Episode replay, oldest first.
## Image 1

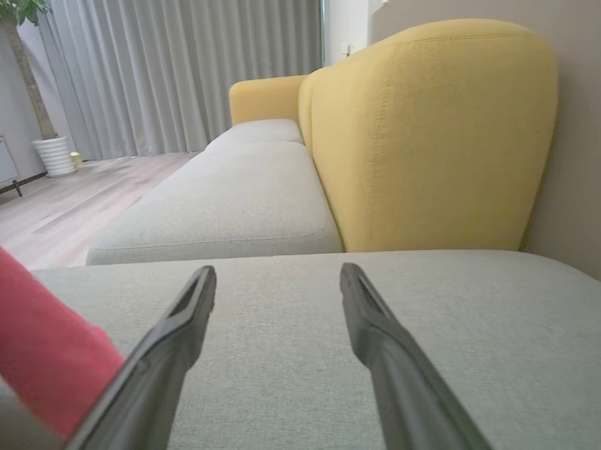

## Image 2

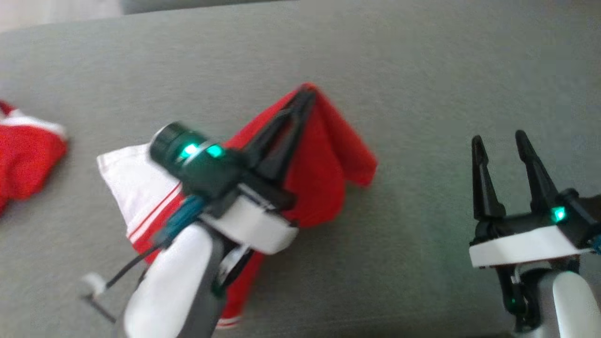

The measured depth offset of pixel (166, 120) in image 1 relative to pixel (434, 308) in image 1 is 3.27 m.
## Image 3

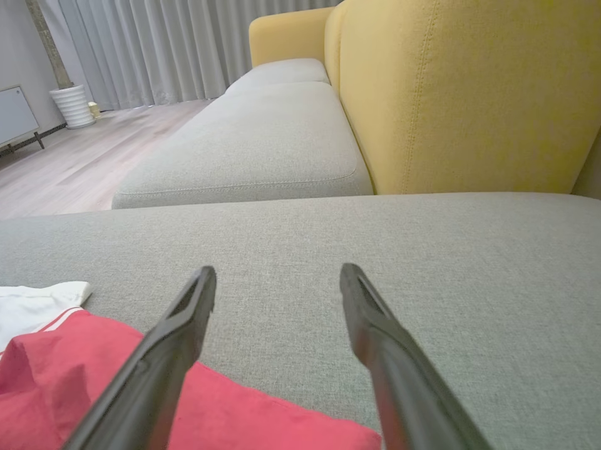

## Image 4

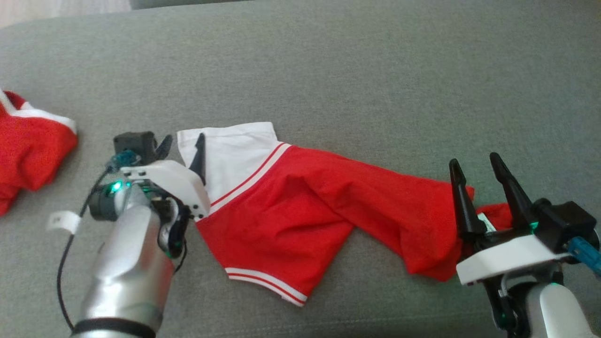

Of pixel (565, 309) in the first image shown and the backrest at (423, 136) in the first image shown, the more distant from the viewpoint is the backrest at (423, 136) in the first image shown.
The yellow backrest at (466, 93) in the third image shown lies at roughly 0.46 m from the camera.
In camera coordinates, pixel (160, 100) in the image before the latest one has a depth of 3.63 m.
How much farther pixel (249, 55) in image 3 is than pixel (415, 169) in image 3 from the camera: 2.89 m.
